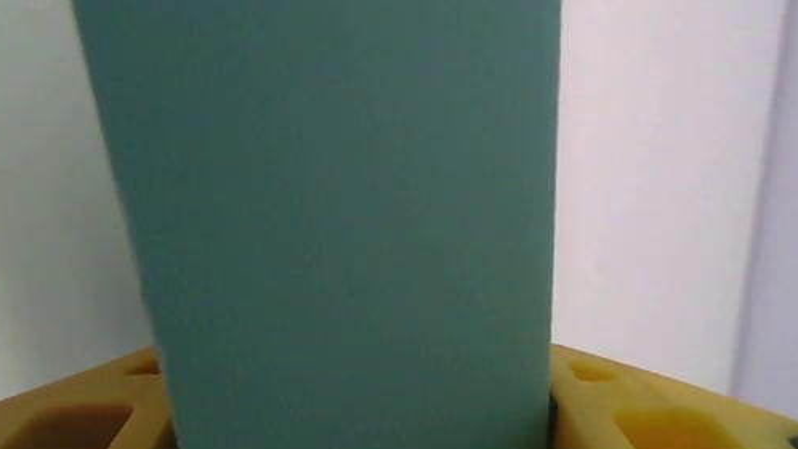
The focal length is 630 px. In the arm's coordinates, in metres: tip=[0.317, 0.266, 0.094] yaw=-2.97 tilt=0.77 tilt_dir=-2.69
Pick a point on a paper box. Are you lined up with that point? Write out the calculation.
Paper box: at (303, 76)
Spot straight below the gripper: (151, 225)
Offset right in the picture ~ -0.024 m (measured parallel to the ground, though from here the point appears right of the landing spot)
Offset up in the picture ~ 0.051 m
Picture right, in the arm's axes = (cos(yaw), sin(yaw)) = (cos(-2.97), sin(-2.97)) = (-0.985, -0.171)
Picture up, in the arm's axes = (-sin(yaw), cos(yaw)) = (0.171, -0.985)
Move = offset right * picture right + offset up * picture up = -0.024 * (-0.985, -0.171) + 0.051 * (0.171, -0.985) = (0.032, -0.046) m
New position = tip + move = (0.317, 0.266) + (0.032, -0.046) = (0.349, 0.220) m
Distance to move = sqrt(0.032**2 + (-0.046)**2) = 0.056 m
Lined up (within 0.02 m)? 0.056 >= 0.02, so no
